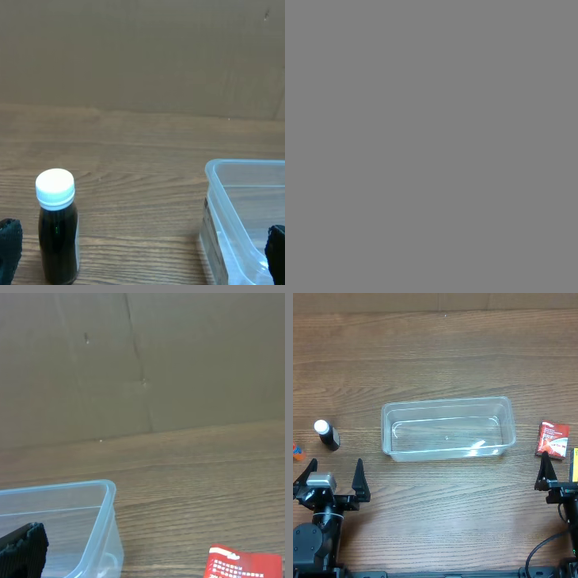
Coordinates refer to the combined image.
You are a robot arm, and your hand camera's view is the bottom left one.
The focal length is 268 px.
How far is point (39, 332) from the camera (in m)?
0.556
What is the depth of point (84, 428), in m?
0.649
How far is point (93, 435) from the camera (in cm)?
65.6
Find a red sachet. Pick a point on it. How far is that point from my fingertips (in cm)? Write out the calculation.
Where the fingertips would meet: pixel (169, 538), depth ≈ 9.5 cm
Red sachet: pixel (243, 571), depth ≈ 25.0 cm
Forward = object depth - fingertip depth = 25.0 - 9.5 = 15.5 cm
Right of the fingertips ≈ 7.0 cm
Down from the fingertips ≈ 8.9 cm
Straight-line distance = √(forward² + right² + down²) = √(15.5² + 7.0² + 8.9²) = 19.2 cm
